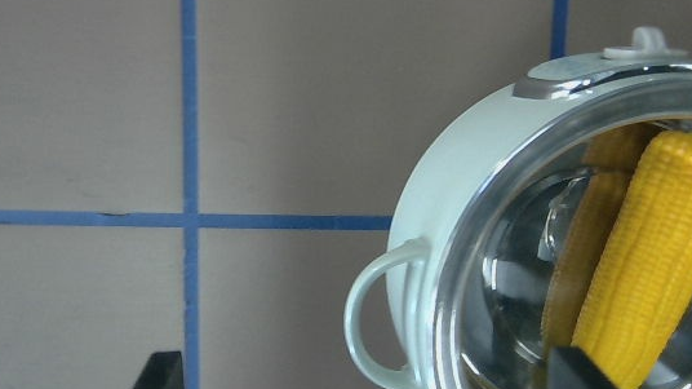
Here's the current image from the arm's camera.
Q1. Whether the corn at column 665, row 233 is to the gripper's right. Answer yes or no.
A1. yes

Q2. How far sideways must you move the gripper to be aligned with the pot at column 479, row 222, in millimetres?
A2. From here, 61 mm to the right.

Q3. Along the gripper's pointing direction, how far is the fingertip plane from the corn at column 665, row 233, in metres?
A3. 0.152 m or so.

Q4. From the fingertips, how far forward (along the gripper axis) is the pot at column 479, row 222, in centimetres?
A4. 10.8 cm from the fingertips.

